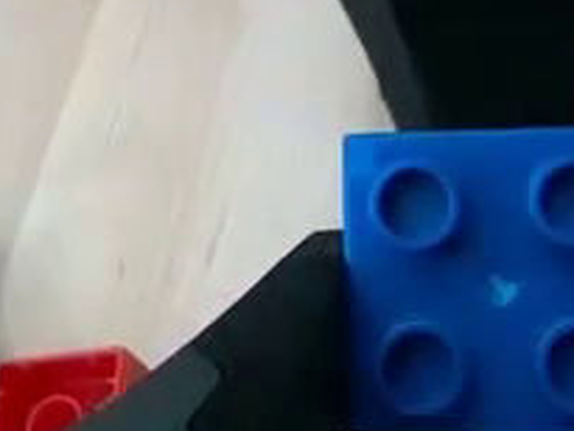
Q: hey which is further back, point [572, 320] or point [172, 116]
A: Point [172, 116]
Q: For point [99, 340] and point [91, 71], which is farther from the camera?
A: Point [91, 71]
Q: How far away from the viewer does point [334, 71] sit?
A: 267 mm
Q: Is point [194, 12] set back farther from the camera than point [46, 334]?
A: Yes
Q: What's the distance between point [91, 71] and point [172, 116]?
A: 34 mm
